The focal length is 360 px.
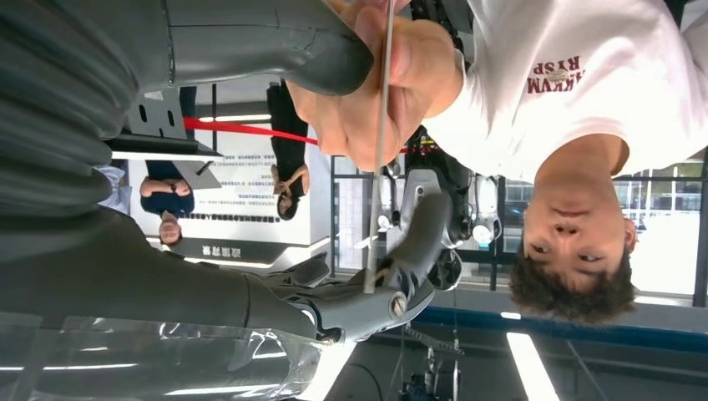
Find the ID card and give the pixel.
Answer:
(377,192)

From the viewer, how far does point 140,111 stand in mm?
923
